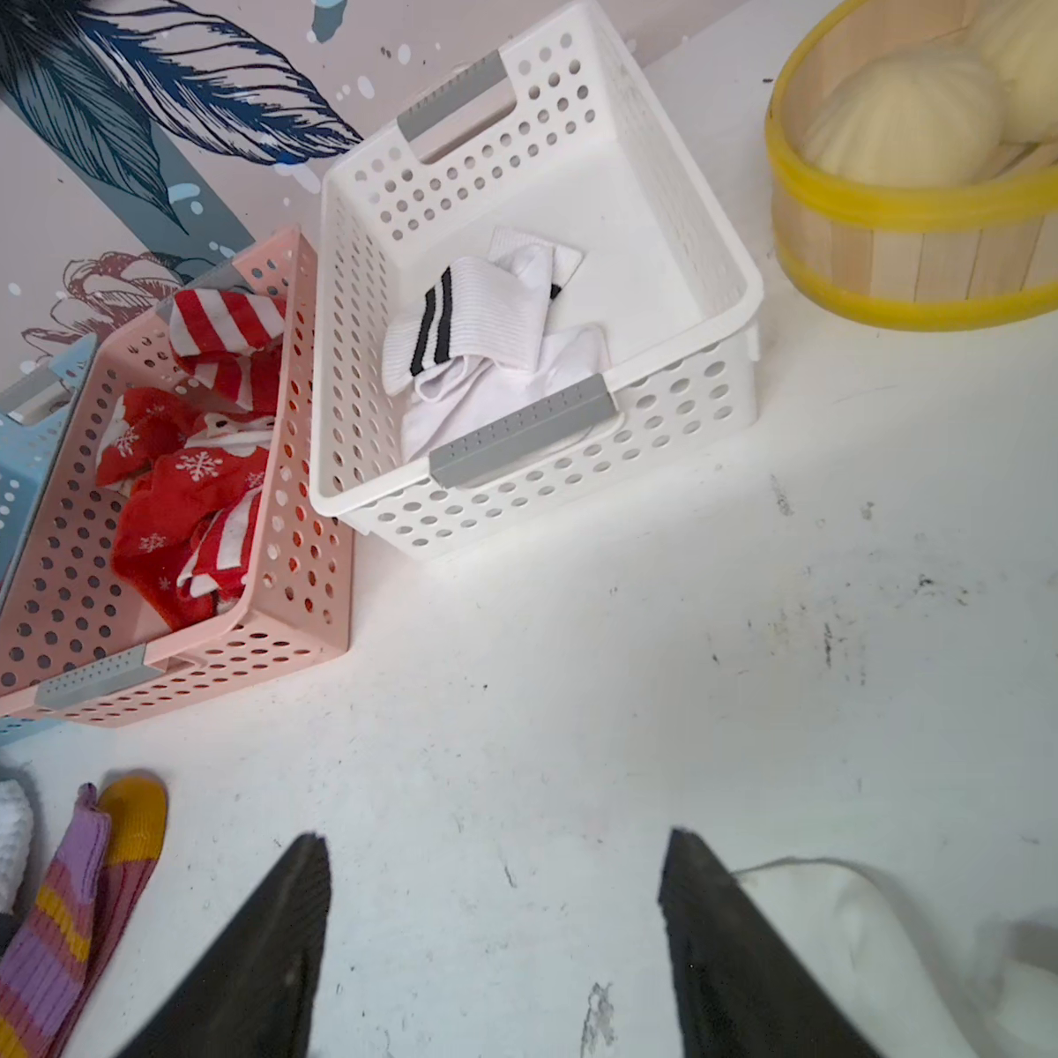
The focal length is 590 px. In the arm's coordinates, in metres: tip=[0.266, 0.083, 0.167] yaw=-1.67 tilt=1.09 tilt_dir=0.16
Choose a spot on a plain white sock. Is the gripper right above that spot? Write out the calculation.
Plain white sock: pixel (878, 945)
Going straight down, the gripper lands at: (683, 899)
Error right in the image ~ 0.059 m
Error up in the image ~ -0.012 m
Image right, in the arm's axes = (cos(yaw), sin(yaw)) = (cos(-1.67), sin(-1.67)) = (-0.099, -0.995)
Image up, in the arm's axes = (-sin(yaw), cos(yaw)) = (0.995, -0.099)
Move = error right * image right + error up * image up = 0.059 * (-0.099, -0.995) + (-0.012) * (0.995, -0.099) = (-0.018, -0.058) m
Goal = tip + move = (0.266, 0.083) + (-0.018, -0.058) = (0.248, 0.025) m
Distance to move = sqrt((-0.018)**2 + (-0.058)**2) = 0.061 m
Lined up (within 0.02 m)? 0.061 >= 0.02, so no
